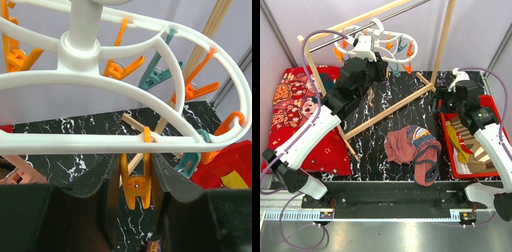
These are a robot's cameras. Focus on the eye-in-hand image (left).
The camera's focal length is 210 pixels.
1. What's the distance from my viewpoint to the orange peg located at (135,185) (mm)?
About 133 millimetres.
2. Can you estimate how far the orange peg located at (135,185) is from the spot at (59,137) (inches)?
About 2.2 inches.
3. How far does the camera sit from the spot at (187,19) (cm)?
About 53.0 centimetres.
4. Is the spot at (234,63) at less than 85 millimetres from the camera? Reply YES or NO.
NO.
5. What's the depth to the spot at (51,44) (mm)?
About 143 millimetres.
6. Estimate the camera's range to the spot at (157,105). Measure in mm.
About 136 millimetres.
